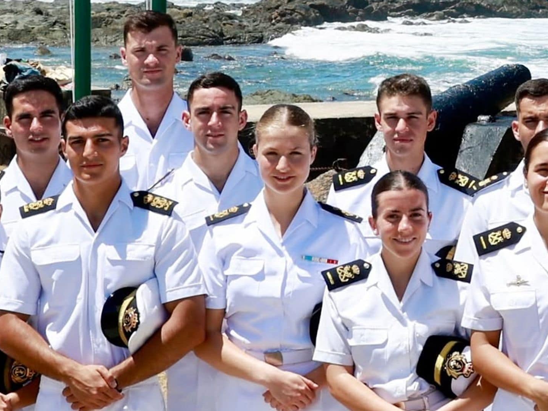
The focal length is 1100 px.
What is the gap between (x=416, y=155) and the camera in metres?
4.41

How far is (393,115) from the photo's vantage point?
4.42 meters

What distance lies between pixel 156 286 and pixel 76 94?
13.1ft

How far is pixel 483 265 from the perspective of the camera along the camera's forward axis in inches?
140

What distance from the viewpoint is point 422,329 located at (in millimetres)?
3528

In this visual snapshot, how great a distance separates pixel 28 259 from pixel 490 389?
1.56 m

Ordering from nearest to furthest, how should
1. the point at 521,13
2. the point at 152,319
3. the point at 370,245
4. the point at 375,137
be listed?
the point at 152,319 → the point at 370,245 → the point at 375,137 → the point at 521,13

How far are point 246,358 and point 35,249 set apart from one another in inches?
30.8

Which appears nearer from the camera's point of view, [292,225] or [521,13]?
[292,225]

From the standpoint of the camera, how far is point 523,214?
13.7 feet

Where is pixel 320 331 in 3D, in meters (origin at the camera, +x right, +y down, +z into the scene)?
(0.15, 0.42, 3.61)

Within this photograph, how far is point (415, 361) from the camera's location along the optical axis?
3.50 m

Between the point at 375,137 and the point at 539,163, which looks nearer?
the point at 539,163

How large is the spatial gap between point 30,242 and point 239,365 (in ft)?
2.62

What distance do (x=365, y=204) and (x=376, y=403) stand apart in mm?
1140

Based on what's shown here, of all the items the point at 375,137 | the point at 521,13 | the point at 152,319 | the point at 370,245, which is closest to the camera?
the point at 152,319

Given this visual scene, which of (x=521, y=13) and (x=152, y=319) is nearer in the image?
(x=152, y=319)

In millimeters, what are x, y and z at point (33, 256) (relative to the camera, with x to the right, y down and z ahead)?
(-784, 167, 3604)

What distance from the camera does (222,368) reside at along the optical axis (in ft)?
12.2

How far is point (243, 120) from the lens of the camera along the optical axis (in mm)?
4619

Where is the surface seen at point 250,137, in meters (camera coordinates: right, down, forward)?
(-0.16, -0.49, 7.88)

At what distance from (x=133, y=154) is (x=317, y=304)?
1.41 metres

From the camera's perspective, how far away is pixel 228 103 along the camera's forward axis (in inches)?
175
